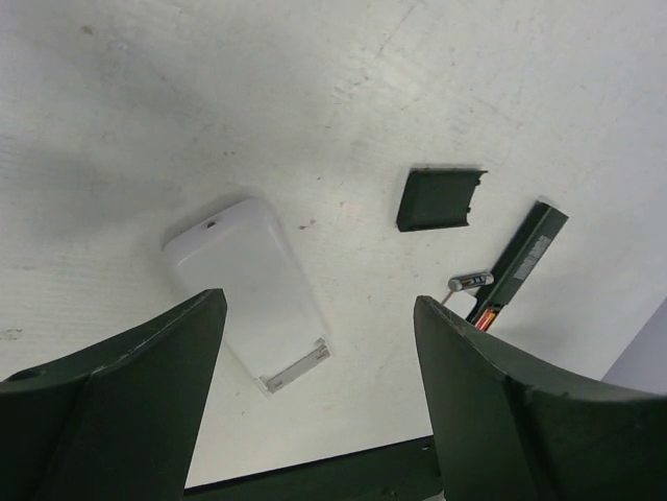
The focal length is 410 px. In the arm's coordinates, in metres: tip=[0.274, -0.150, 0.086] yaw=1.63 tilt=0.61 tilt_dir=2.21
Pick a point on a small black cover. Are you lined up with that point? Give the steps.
Small black cover: pixel (436, 193)
Spot straight below the gripper: (257, 231)
Gap right in the picture ≈ 0.120 m
Gap up in the picture ≈ -0.010 m (measured parallel to the ground, though from here the point appears above the landing spot)
Picture right, in the arm's axes = (cos(yaw), sin(yaw)) = (cos(1.63), sin(1.63)) = (-0.059, 0.998)
Picture up, in the arm's axes = (-sin(yaw), cos(yaw)) = (-0.998, -0.059)
Move = gap right × picture right + gap up × picture up = 0.120 × (-0.059, 0.998) + (-0.010) × (-0.998, -0.059) = (0.003, 0.120) m
Goal = tip + move = (0.274, -0.150) + (0.003, 0.120) = (0.277, -0.030) m
Distance to move = √(0.003² + 0.120²) = 0.120 m
Lined up (within 0.02 m)? 0.120 ≥ 0.02, so no
